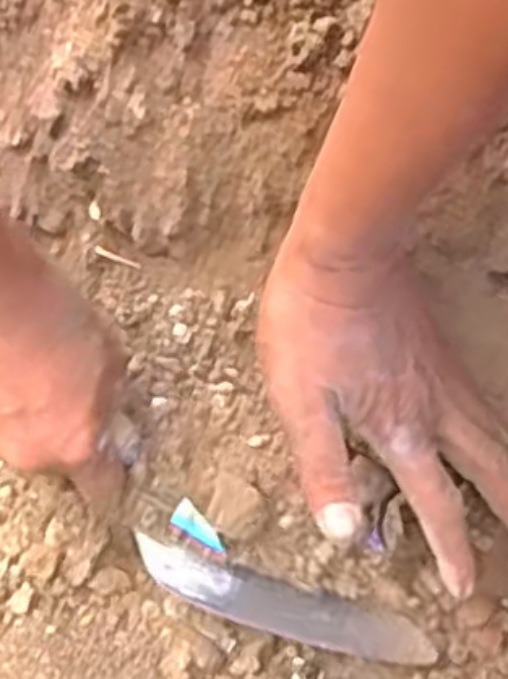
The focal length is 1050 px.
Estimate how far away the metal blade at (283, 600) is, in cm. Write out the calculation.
Endpoints: (142, 561), (436, 659)
Actual size: about 15.1 cm
Apparent size = sqrt((436 - 142)^2 + (659 - 561)^2) = 310 px
Distance from the camera = focal length * actual size / apparent size = 1050 * 15.1 / 310 = 51.1 cm
